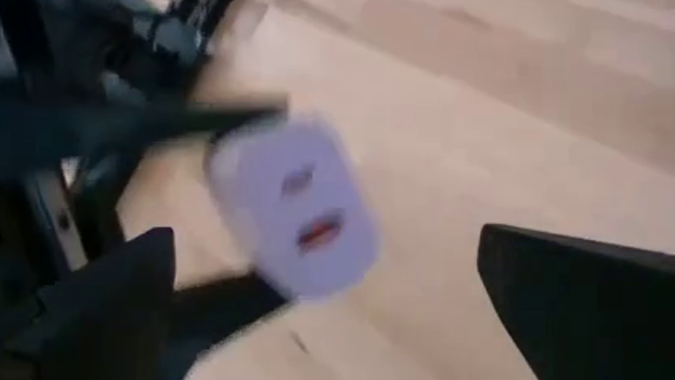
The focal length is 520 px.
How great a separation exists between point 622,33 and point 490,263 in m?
0.316

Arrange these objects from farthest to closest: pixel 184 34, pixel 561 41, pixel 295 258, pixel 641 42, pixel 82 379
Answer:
pixel 184 34, pixel 561 41, pixel 641 42, pixel 295 258, pixel 82 379

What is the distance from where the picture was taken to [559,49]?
1.234 ft

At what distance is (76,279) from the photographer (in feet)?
0.250

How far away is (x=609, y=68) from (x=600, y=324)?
327mm

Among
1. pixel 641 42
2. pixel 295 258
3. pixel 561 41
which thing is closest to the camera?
pixel 295 258

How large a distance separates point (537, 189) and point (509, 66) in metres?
0.094

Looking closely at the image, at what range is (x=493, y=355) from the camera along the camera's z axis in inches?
13.93

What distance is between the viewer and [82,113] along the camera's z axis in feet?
0.491

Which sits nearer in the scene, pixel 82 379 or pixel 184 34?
pixel 82 379

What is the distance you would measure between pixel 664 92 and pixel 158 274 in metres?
0.347

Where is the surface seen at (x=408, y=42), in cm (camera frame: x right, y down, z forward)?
(5.8, -12.3, 43.7)

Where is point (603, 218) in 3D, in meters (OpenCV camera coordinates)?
(0.163, 0.017, 0.341)

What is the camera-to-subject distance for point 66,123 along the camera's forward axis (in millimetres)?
148

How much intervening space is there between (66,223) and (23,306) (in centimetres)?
9.6

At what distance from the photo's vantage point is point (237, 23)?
54.7cm

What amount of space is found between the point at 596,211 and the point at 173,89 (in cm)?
42.2

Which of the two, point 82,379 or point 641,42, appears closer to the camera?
point 82,379

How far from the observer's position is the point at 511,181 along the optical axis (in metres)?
0.372

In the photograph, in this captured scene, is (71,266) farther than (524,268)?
Yes

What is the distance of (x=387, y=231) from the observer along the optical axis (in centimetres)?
40.9

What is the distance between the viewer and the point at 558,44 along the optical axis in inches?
14.85

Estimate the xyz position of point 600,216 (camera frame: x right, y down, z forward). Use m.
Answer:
(0.161, 0.016, 0.342)
